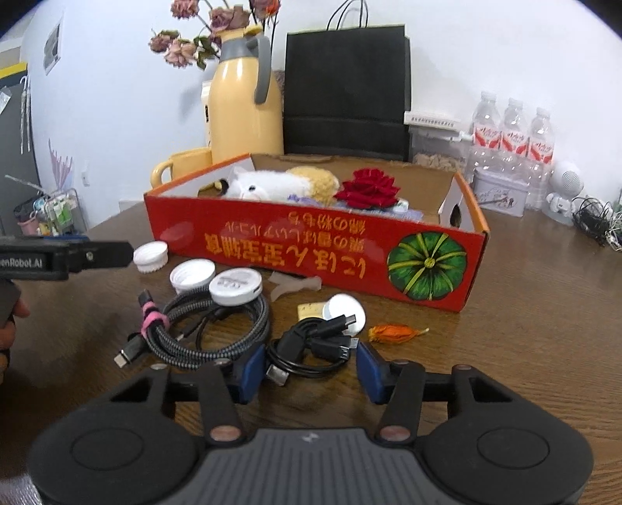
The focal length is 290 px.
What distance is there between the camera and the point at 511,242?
1.079ft

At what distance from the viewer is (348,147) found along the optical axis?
1.711ft

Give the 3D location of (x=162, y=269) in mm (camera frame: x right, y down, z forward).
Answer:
(-155, -12, 274)

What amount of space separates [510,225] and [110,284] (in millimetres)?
560

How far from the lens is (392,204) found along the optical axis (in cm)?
24.4

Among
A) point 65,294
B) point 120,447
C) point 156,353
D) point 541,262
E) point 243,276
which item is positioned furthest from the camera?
point 541,262

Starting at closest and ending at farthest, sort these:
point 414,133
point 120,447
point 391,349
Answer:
point 120,447 < point 391,349 < point 414,133

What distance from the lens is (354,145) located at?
1.690 ft

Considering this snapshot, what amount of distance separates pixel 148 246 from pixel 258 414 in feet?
0.771

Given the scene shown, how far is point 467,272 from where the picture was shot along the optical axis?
0.188 m

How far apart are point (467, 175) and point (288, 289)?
1.488 ft

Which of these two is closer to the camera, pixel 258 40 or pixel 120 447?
pixel 120 447

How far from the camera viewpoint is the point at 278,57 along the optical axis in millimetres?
549

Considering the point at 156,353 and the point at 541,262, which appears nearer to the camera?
the point at 156,353

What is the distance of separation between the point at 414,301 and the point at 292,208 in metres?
0.119

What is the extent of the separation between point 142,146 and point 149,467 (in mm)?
1189

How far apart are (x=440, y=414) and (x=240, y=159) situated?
0.428 m

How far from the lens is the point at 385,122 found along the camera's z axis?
46.4 cm

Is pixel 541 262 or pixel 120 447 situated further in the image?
pixel 541 262

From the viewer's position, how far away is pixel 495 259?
28.7 cm

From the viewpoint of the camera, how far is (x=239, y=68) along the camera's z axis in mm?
388

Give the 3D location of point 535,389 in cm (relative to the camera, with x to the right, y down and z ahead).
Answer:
(15.2, 7.4, 14.2)

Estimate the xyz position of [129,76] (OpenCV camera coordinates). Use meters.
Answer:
(-0.709, -0.793, 0.740)
